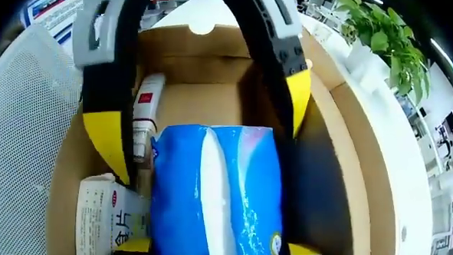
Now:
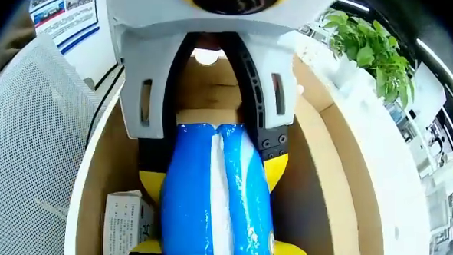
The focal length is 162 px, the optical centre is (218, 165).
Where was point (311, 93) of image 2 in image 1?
[321, 69]
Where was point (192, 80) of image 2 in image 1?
[184, 54]
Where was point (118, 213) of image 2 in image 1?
[89, 201]
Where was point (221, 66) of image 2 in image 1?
[219, 36]
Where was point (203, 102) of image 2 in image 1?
[199, 77]
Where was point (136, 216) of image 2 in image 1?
[106, 204]
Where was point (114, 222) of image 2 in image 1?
[85, 211]
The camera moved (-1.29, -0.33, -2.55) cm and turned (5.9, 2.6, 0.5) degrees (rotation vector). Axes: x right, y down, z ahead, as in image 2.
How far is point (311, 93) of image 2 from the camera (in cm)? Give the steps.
Same point in image 1: (321, 69)
Lens distortion: too large to triangulate
Estimated depth: about 21.3 cm
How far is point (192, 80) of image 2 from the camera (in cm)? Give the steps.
Same point in image 1: (184, 54)
Lens distortion: too large to triangulate
Estimated depth: about 19.0 cm
